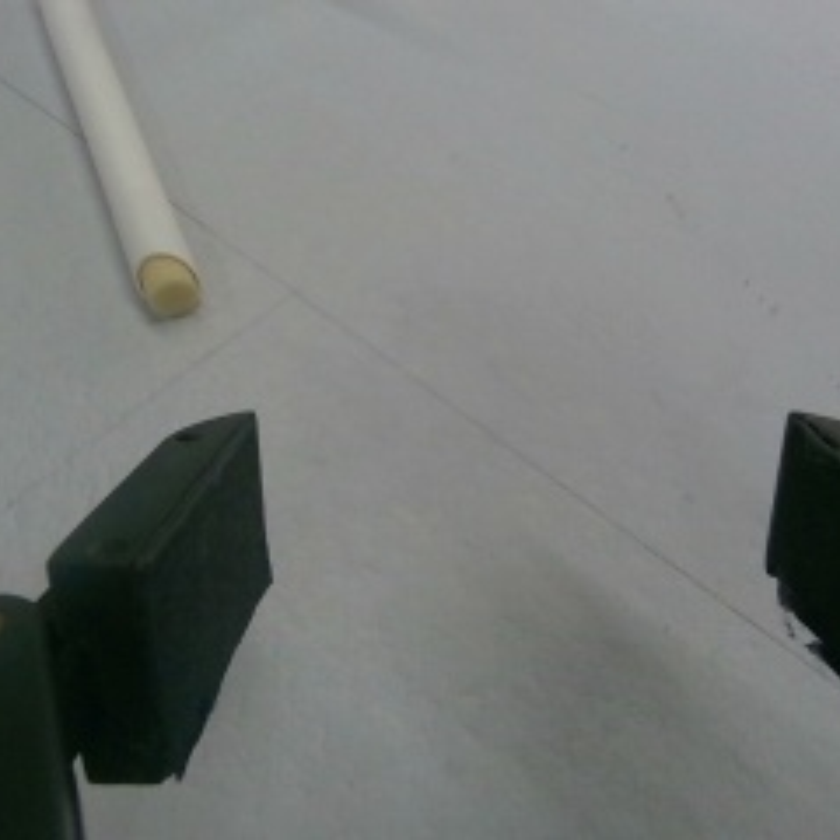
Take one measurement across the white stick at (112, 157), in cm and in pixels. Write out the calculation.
Actual size ≈ 1.3 cm
Endpoints: (91, 165), (144, 147)
Size in pixels = √((144 − 91)² + (165 − 147)²) = 56 px
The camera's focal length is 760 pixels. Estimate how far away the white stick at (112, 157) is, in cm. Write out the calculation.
Depth = focal length × actual size ÷ size in pixels = 760 × 1.3 ÷ 56 = 17.6 cm
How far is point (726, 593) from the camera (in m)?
0.135
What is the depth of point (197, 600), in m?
0.075
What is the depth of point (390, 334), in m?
0.163
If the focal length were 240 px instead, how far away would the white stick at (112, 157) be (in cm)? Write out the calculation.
Depth = focal length × actual size ÷ size in pixels = 240 × 1.3 ÷ 56 = 5.6 cm
